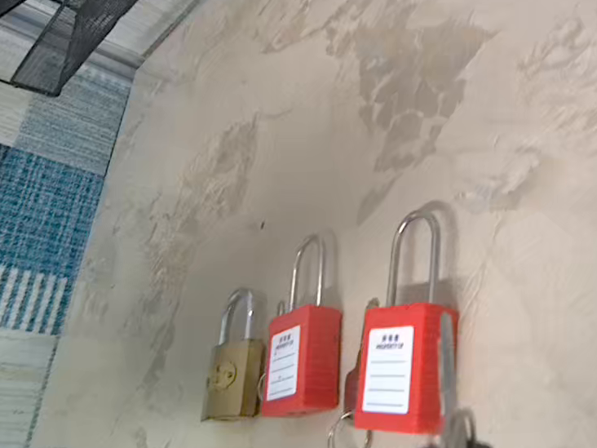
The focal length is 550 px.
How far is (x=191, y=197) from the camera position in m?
0.527

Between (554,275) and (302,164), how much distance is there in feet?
0.697

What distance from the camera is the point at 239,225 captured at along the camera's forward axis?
42.9 cm

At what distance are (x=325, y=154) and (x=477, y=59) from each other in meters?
0.125

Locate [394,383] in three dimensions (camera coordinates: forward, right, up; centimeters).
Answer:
(22.0, 3.9, -5.9)

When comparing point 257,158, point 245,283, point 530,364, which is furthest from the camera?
point 257,158

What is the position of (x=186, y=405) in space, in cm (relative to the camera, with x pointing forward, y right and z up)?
(42.0, -6.8, -11.3)

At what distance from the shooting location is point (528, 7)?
0.230 metres

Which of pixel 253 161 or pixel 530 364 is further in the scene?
pixel 253 161

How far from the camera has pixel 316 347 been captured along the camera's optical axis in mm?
281

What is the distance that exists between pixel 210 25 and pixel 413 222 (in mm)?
445

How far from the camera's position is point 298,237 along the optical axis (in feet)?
1.159

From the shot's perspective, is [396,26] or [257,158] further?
[257,158]

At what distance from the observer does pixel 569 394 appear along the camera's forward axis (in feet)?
0.568

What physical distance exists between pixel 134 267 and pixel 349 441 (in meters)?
0.387

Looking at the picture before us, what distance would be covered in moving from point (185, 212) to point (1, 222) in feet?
1.293

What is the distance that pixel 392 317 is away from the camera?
0.757 feet

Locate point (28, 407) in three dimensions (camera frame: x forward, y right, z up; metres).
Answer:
(0.806, -0.306, -0.202)

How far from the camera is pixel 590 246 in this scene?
0.581 feet

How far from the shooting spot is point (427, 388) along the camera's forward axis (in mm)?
210

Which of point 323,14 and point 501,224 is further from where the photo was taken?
point 323,14

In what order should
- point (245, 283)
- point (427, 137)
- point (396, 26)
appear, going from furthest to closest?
point (245, 283)
point (396, 26)
point (427, 137)

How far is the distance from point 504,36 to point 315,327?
16.0cm
